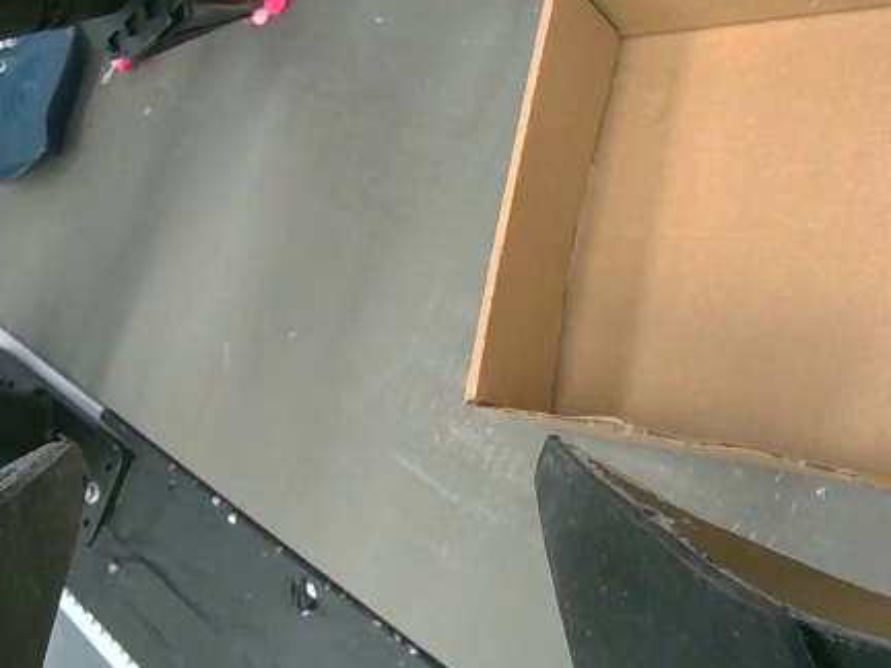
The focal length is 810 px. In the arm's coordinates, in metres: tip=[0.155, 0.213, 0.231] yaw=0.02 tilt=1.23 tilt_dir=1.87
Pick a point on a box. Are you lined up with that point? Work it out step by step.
Box: at (739, 269)
Spot straight below the gripper: (657, 517)
Gap right in the image ≈ 0.042 m
Gap up in the image ≈ 0.094 m
Image right, in the arm's axes = (cos(yaw), sin(yaw)) = (cos(0.02), sin(0.02)) = (1.000, 0.020)
Image up, in the arm's axes = (-sin(yaw), cos(yaw)) = (-0.020, 1.000)
Move = gap right × image right + gap up × image up = 0.042 × (1.000, 0.020) + 0.094 × (-0.020, 1.000) = (0.040, 0.095) m
Goal = tip + move = (0.155, 0.213) + (0.040, 0.095) = (0.195, 0.308) m
Length of the move = √(0.040² + 0.095²) = 0.103 m
Lined up (within 0.02 m)? 0.103 ≥ 0.02, so no
